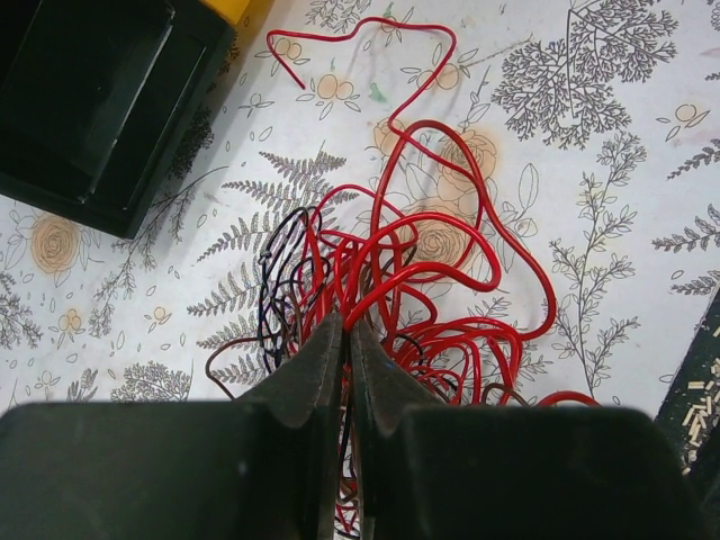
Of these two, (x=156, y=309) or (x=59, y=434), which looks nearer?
(x=59, y=434)

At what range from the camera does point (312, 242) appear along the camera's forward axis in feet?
0.701

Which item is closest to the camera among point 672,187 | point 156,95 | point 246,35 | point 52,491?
point 52,491

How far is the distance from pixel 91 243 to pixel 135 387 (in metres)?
0.092

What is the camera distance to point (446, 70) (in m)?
0.211

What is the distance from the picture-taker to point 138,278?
0.257m

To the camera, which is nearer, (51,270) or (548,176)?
(548,176)

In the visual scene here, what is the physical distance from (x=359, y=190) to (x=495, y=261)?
2.92 inches

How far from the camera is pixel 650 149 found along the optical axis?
185 millimetres

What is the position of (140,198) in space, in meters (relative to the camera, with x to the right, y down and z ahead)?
(-0.106, -0.038, 0.221)

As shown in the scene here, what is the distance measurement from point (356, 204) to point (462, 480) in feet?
0.639

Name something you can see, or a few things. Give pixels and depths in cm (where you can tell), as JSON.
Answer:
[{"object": "desk", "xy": [630, 169], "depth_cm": 18.7}, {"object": "cables", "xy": [439, 281]}]

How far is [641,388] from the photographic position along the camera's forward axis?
182 millimetres

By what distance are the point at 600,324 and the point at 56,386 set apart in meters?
0.305

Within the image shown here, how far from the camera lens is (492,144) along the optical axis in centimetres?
20.4

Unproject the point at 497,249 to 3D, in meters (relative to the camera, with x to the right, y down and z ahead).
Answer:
(0.067, -0.011, 0.201)

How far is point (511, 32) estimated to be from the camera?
0.203 metres

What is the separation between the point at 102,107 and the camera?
267 mm
